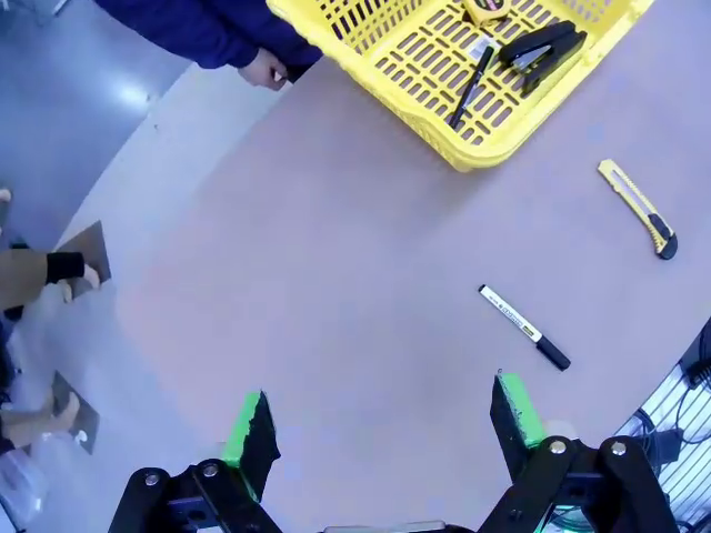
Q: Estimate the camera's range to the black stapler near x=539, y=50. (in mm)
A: 391
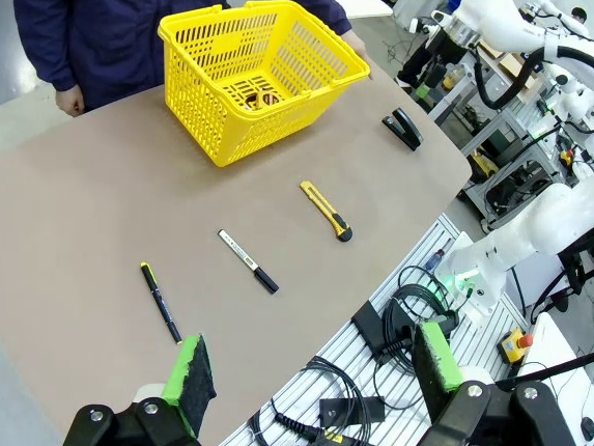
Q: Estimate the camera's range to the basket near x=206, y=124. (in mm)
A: 604
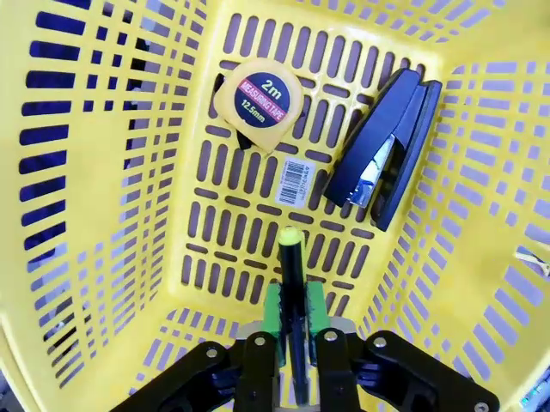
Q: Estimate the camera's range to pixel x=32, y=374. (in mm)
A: 115
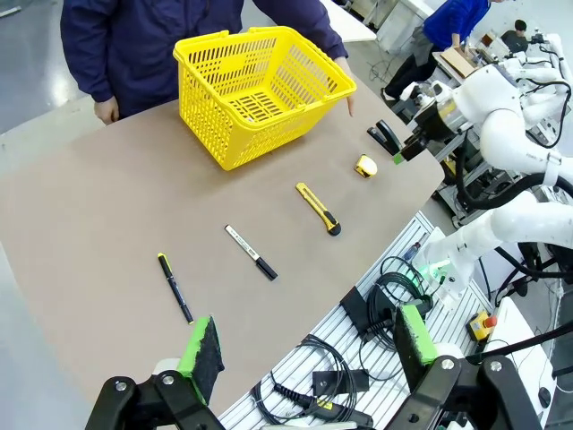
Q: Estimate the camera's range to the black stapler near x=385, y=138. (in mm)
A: 954
